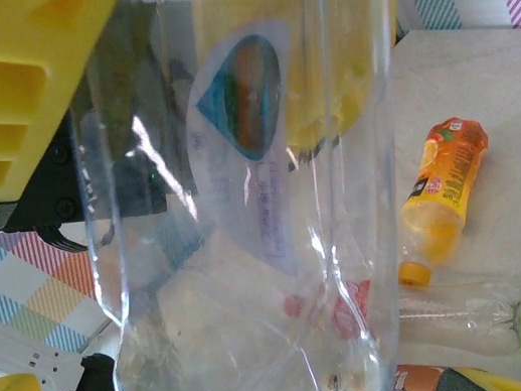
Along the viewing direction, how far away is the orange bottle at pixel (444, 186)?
Roughly 40.8 centimeters
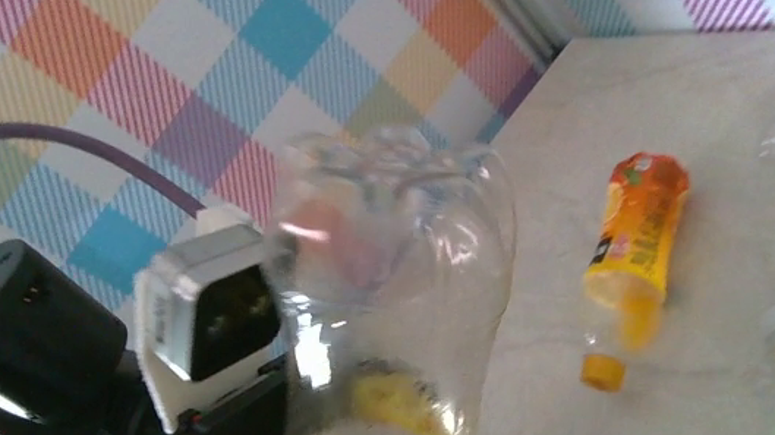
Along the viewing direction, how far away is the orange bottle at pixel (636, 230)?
Roughly 45.3 centimeters
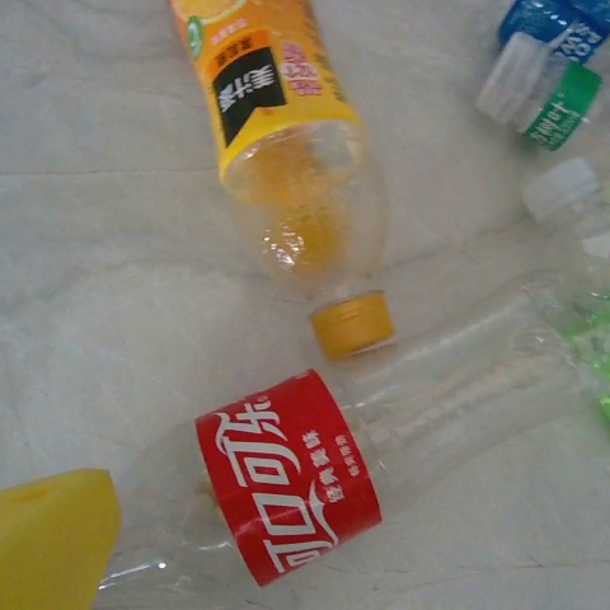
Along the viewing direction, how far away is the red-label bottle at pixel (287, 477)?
Roughly 15.2 centimeters
